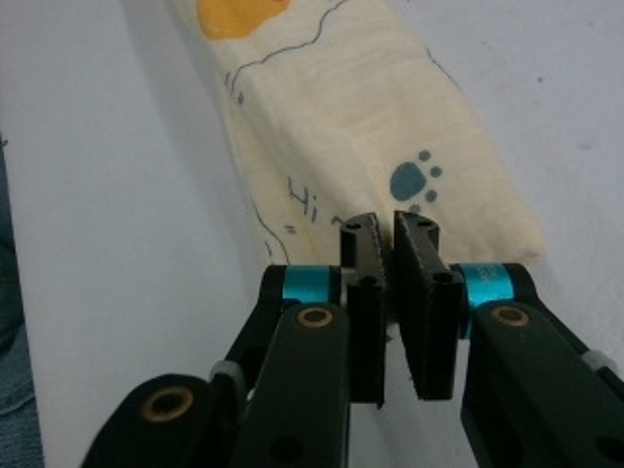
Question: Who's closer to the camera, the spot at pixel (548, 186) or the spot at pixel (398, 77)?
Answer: spot at pixel (548, 186)

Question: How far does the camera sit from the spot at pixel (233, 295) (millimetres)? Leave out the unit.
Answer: 135

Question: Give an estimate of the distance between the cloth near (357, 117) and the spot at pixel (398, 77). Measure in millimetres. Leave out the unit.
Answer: 23

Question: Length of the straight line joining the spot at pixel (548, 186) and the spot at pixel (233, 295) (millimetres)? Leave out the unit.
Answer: 106

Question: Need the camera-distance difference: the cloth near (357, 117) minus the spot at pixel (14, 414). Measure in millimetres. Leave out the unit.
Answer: -59

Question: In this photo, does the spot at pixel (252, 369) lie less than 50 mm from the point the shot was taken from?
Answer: No

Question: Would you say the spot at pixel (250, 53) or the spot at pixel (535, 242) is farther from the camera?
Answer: spot at pixel (250, 53)

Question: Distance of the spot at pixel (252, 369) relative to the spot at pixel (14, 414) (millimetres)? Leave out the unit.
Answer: 196

